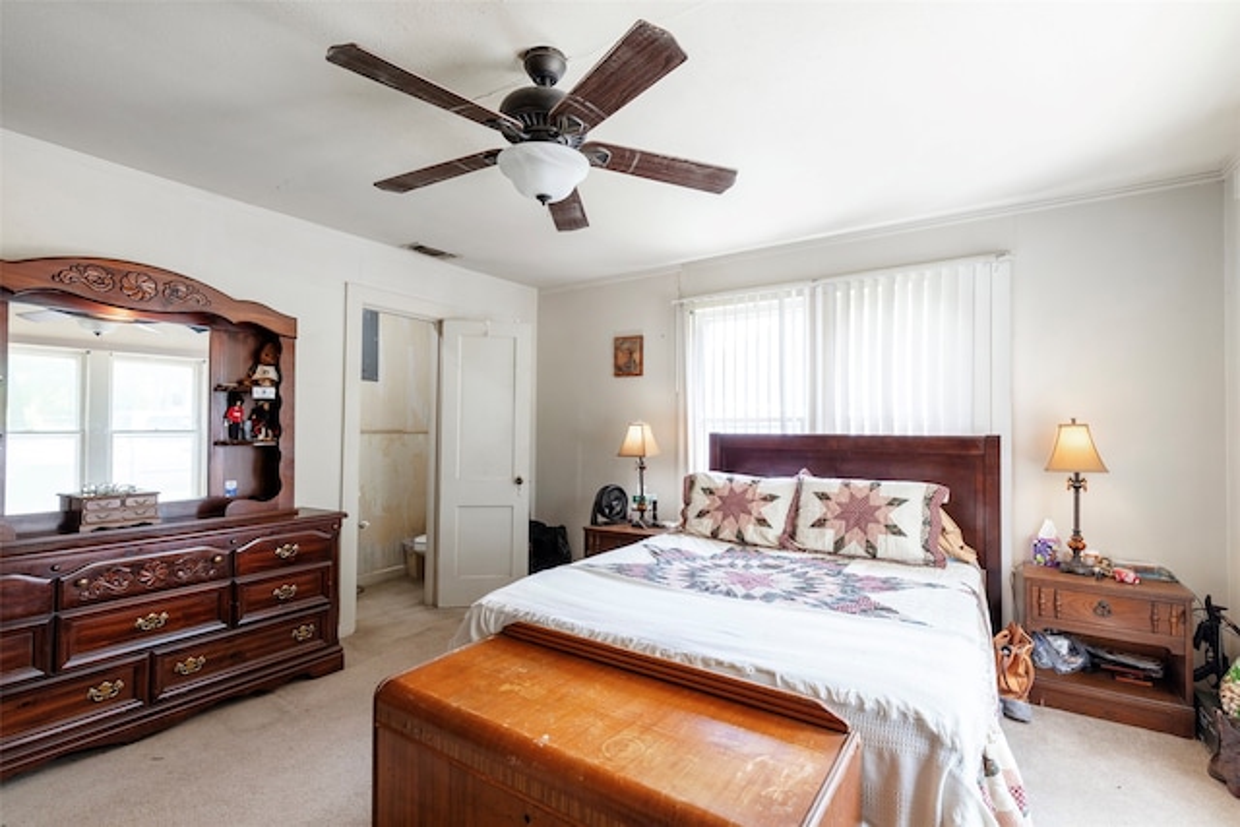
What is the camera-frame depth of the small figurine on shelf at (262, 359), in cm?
303.7
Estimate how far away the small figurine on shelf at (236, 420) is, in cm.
296.1
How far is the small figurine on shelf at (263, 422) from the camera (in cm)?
304.7
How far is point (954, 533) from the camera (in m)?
2.83
